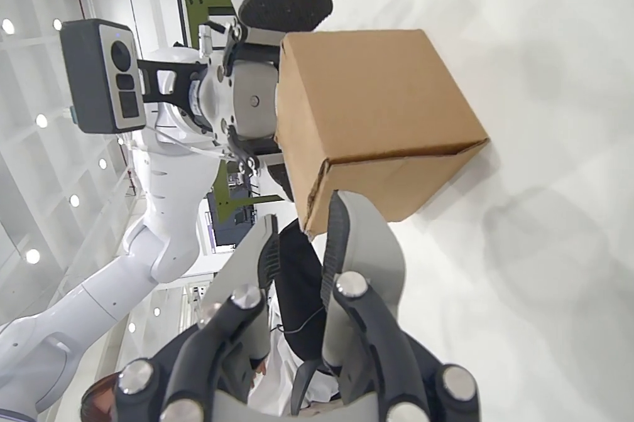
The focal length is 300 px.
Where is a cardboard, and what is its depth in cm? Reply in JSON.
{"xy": [374, 117], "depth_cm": 13.5}
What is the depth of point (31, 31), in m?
3.807
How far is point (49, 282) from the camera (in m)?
4.051
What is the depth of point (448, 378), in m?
0.066
